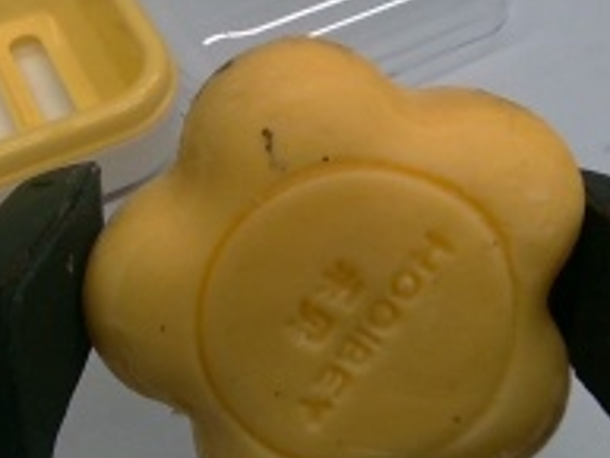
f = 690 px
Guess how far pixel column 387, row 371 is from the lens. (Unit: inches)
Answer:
About 3.3 inches from the camera.
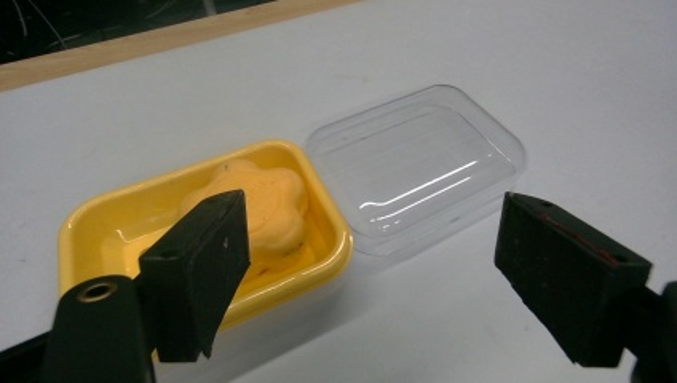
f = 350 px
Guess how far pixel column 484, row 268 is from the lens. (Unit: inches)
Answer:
About 11.0 inches from the camera.
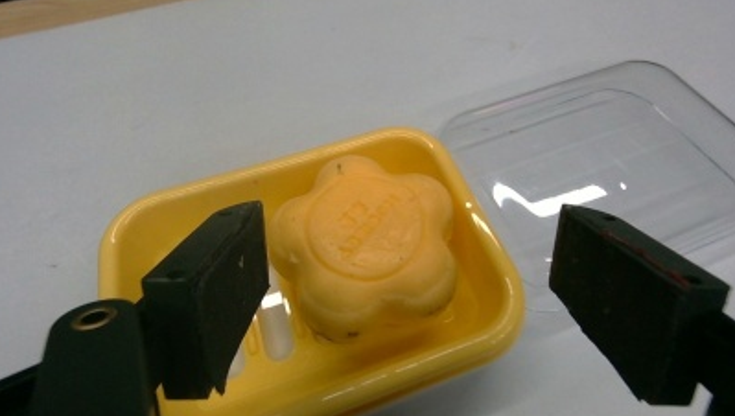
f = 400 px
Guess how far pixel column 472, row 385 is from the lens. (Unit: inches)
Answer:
About 8.4 inches from the camera.
